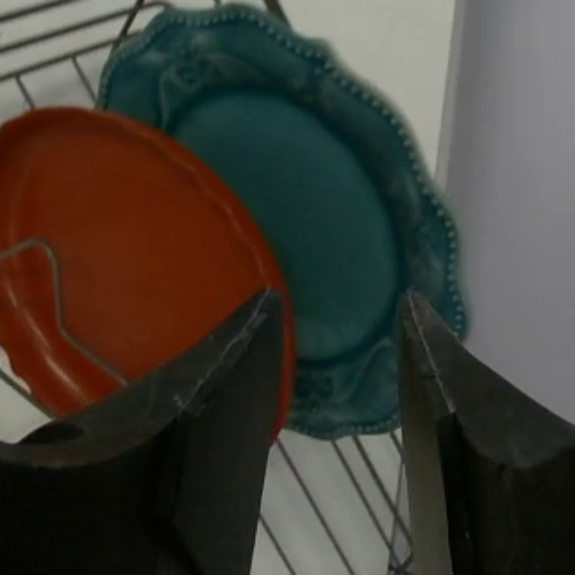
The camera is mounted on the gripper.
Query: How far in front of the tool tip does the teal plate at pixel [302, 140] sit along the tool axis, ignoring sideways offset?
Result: around 12.7 cm
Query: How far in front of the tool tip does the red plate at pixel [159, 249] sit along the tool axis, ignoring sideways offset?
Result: around 9.5 cm
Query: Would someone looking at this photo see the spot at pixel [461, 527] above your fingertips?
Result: no
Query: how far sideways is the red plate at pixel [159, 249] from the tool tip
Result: left 8.0 cm
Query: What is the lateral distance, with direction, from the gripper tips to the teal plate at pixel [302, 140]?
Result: left 2.0 cm
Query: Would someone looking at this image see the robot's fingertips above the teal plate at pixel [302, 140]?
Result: no
